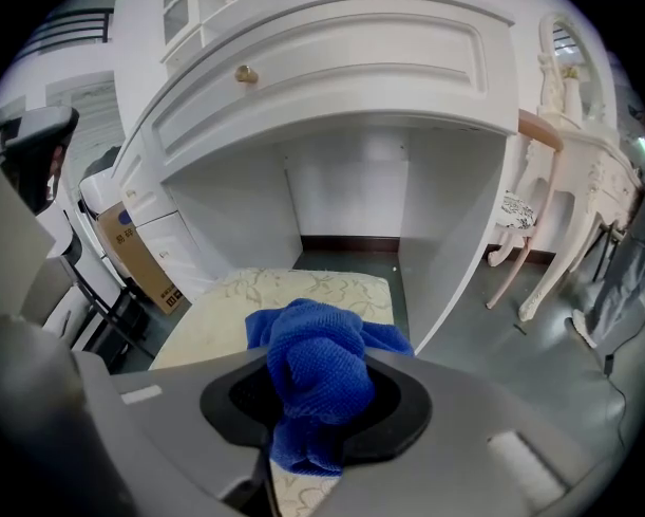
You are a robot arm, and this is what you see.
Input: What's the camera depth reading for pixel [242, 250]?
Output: 0.517 m
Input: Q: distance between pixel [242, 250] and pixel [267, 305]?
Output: 0.432 m
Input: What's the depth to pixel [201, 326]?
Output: 0.141 m
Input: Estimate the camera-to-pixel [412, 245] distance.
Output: 0.584 m
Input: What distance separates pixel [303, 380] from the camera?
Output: 0.059 m
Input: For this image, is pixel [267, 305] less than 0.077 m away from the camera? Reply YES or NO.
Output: NO
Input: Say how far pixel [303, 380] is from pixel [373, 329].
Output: 0.062 m
